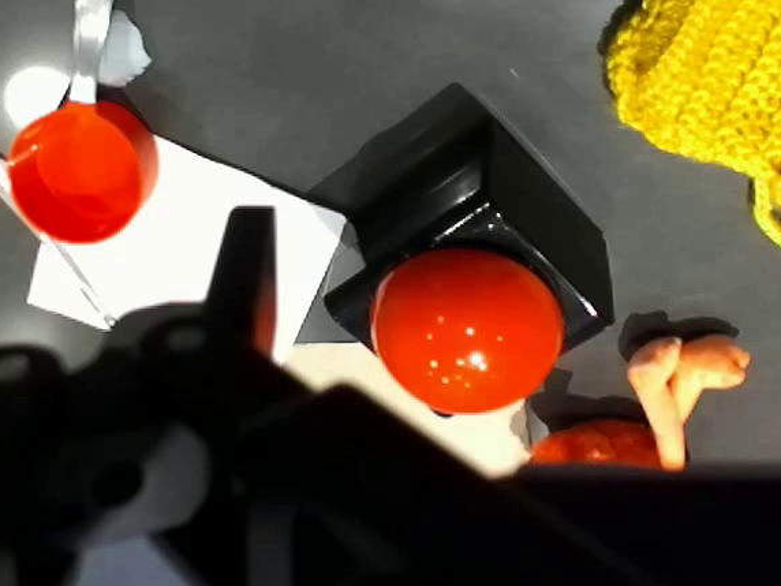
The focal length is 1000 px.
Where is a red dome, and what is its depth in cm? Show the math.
Location: (466, 310)
Edge pixels: (372, 331), (563, 331)
Size in the image = 563 - 372 = 191 px
Real size ≈ 8.6 cm
Depth = focal length × real size / size in the image = 1000 × 8.6 / 191 = 45.0 cm
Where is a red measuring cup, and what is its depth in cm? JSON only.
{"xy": [83, 160], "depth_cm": 52.4}
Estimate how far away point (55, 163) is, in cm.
52.2
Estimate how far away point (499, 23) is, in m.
0.482
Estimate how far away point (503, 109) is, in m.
0.504
